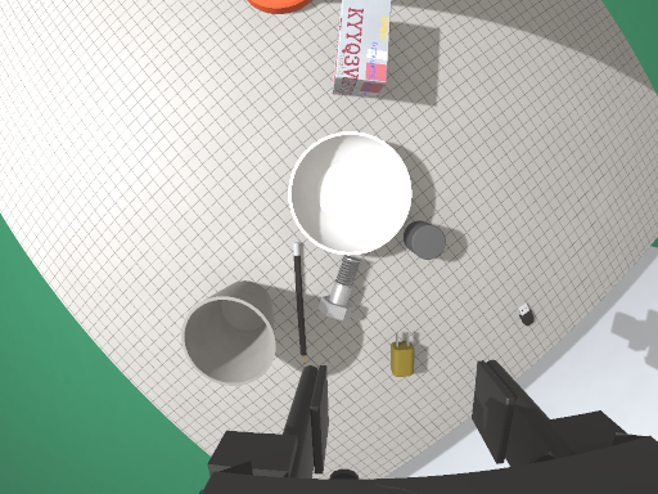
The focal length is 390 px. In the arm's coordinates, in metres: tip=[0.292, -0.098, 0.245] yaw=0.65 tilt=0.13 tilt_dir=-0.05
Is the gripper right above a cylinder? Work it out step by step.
Cylinder: at (424, 239)
Where the gripper would land: (342, 246)
Error right in the picture: about 0.081 m
Error up in the picture: about 0.007 m
Picture right, in the arm's axes = (cos(yaw), sin(yaw)) = (cos(0.65), sin(0.65)) = (0.796, 0.605)
Picture up, in the arm's axes = (-sin(yaw), cos(yaw)) = (-0.605, 0.796)
Move = error right * picture right + error up * picture up = 0.081 * (0.796, 0.605) + 0.007 * (-0.605, 0.796) = (0.060, 0.055) m
Goal = tip + move = (0.292, -0.098) + (0.060, 0.055) = (0.352, -0.043) m
Length of the move = sqrt(0.060^2 + 0.055^2) = 0.081 m
Lined up (within 0.02 m)? 0.081 >= 0.02, so no
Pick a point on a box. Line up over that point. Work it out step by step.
Box: at (363, 45)
Where the gripper would land: (342, 246)
Error right in the picture: about 0.018 m
Error up in the picture: about 0.190 m
Picture right, in the arm's axes = (cos(yaw), sin(yaw)) = (cos(0.65), sin(0.65)) = (0.796, 0.605)
Picture up, in the arm's axes = (-sin(yaw), cos(yaw)) = (-0.605, 0.796)
Move = error right * picture right + error up * picture up = 0.018 * (0.796, 0.605) + 0.190 * (-0.605, 0.796) = (-0.101, 0.162) m
Goal = tip + move = (0.292, -0.098) + (-0.101, 0.162) = (0.191, 0.064) m
Length of the move = sqrt((-0.101)^2 + 0.162^2) = 0.191 m
Lined up already (within 0.02 m)? 0.191 >= 0.02, so no
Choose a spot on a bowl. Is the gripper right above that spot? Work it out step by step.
Bowl: at (350, 193)
Where the gripper would land: (342, 246)
Error right in the picture: about 0.011 m
Error up in the picture: about 0.052 m
Picture right, in the arm's axes = (cos(yaw), sin(yaw)) = (cos(0.65), sin(0.65)) = (0.796, 0.605)
Picture up, in the arm's axes = (-sin(yaw), cos(yaw)) = (-0.605, 0.796)
Move = error right * picture right + error up * picture up = 0.011 * (0.796, 0.605) + 0.052 * (-0.605, 0.796) = (-0.023, 0.048) m
Goal = tip + move = (0.292, -0.098) + (-0.023, 0.048) = (0.269, -0.050) m
Length of the move = sqrt((-0.023)^2 + 0.048^2) = 0.053 m
Lined up (within 0.02 m)? 0.053 >= 0.02, so no
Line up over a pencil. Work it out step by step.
Pencil: at (300, 299)
Where the gripper would land: (342, 246)
Error right in the picture: about -0.045 m
Error up in the picture: about -0.060 m
Picture right, in the arm's axes = (cos(yaw), sin(yaw)) = (cos(0.65), sin(0.65)) = (0.796, 0.605)
Picture up, in the arm's axes = (-sin(yaw), cos(yaw)) = (-0.605, 0.796)
Move = error right * picture right + error up * picture up = -0.045 * (0.796, 0.605) + (-0.060) * (-0.605, 0.796) = (0.000, -0.075) m
Goal = tip + move = (0.292, -0.098) + (0.000, -0.075) = (0.292, -0.173) m
Length of the move = sqrt(0.000^2 + (-0.075)^2) = 0.075 m
Lined up already (within 0.02 m)? 0.075 >= 0.02, so no
